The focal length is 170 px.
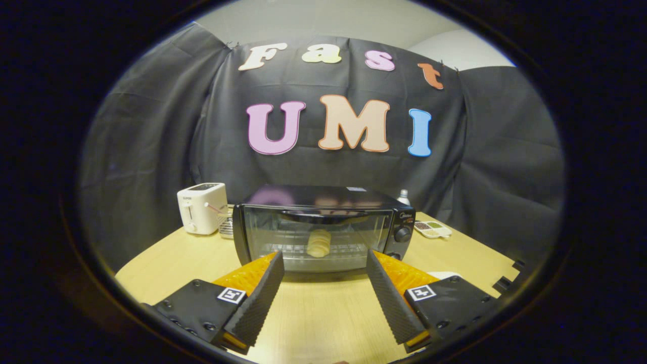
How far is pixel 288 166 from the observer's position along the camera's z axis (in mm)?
766

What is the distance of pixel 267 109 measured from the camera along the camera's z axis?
2.295ft

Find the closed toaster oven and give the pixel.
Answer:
(323, 230)

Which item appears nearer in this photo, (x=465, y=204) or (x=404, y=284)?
(x=404, y=284)

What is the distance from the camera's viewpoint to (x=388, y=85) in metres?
0.700

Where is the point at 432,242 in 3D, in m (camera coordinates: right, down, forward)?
(0.365, 0.211, 0.455)

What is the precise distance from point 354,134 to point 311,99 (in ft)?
0.960

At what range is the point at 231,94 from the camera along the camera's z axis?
65.6cm

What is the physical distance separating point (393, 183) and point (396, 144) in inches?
9.20

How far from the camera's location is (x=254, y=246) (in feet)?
0.856

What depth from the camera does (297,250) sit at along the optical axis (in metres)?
0.290

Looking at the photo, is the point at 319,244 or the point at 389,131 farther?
the point at 389,131

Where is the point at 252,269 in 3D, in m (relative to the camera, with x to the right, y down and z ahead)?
(-0.056, 0.070, 0.102)

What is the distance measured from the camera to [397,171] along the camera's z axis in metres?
0.804

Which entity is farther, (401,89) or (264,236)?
(401,89)

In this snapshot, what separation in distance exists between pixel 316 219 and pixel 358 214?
7.0 centimetres

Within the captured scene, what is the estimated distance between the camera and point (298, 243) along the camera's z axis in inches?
11.35

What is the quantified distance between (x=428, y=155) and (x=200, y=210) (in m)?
1.093
